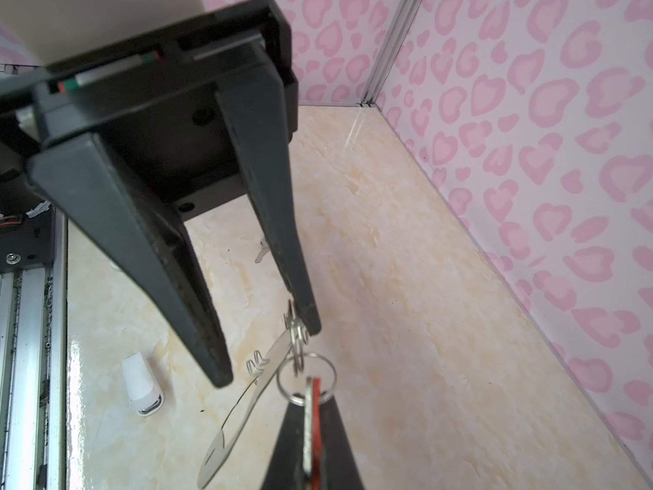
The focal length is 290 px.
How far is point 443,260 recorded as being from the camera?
57.9cm

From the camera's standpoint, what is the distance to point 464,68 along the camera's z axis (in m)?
0.636

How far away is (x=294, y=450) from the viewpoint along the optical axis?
6.9 cm

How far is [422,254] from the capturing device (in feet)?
1.867

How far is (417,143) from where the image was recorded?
766 millimetres

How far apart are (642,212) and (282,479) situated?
617 millimetres

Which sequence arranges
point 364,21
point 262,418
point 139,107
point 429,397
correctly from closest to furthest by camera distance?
point 139,107 < point 262,418 < point 429,397 < point 364,21

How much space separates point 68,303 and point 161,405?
0.549 ft

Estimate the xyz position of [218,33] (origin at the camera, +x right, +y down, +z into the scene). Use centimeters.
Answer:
(-3.7, -6.7, 9.5)

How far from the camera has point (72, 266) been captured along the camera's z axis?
35.3 centimetres

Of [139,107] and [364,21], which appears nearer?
[139,107]

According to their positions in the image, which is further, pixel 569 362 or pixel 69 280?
pixel 569 362

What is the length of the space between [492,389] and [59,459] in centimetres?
55.1

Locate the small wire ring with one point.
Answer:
[296, 333]

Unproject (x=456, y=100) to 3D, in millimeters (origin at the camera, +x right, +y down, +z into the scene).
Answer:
(288, -302, 660)

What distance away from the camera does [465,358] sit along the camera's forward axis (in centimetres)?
47.3

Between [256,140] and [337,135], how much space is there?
0.649 meters

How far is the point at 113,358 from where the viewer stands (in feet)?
1.039
